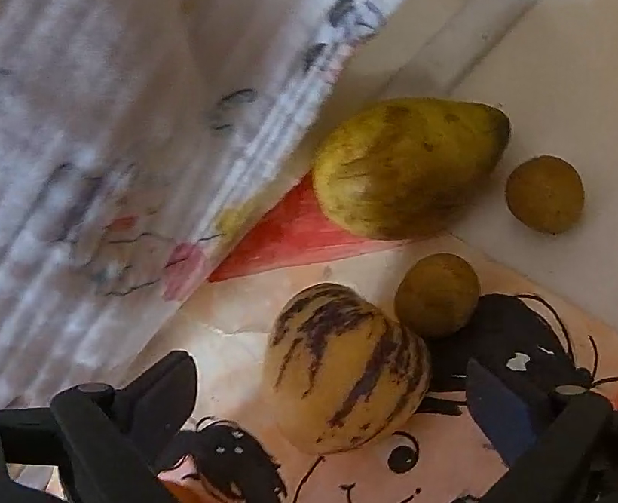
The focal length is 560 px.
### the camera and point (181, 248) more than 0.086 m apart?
yes

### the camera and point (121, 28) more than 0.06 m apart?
yes

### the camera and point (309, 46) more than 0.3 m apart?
no

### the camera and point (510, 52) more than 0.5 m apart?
no

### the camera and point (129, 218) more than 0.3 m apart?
no

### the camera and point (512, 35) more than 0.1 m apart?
yes

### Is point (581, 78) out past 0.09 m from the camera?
yes

